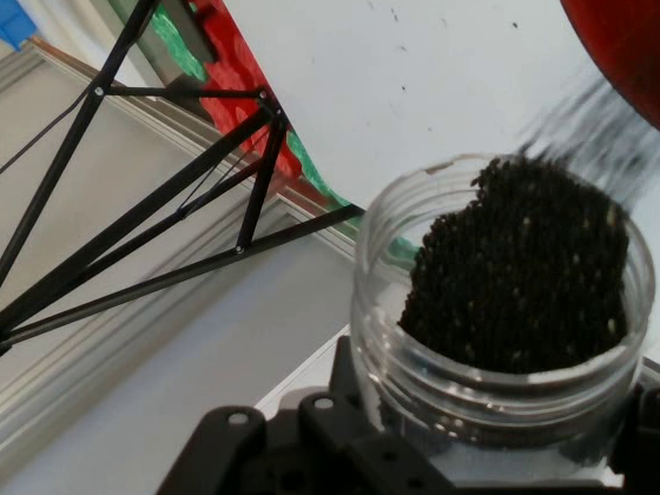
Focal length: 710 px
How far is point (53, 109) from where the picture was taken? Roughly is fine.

About 2089 millimeters

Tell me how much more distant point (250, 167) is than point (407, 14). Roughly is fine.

About 646 millimeters

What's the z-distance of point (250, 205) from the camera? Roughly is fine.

About 823 millimeters

